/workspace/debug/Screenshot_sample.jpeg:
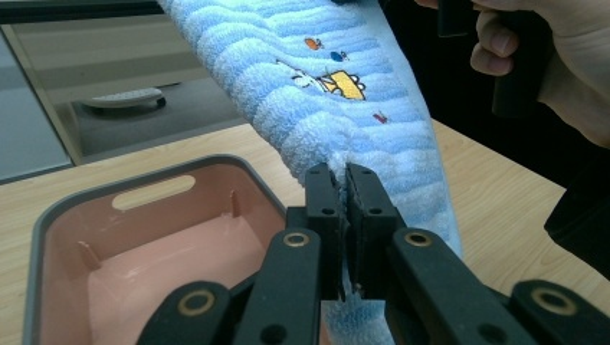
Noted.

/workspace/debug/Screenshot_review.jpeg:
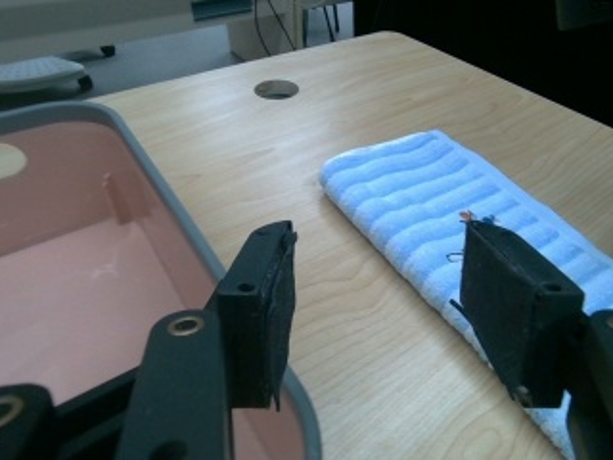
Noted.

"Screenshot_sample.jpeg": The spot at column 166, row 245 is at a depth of 355 mm.
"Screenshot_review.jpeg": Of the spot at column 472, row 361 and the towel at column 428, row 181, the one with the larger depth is the towel at column 428, row 181.
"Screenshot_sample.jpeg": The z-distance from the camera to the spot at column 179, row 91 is 2003 mm.
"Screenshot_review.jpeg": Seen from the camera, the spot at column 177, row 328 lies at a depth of 71 mm.
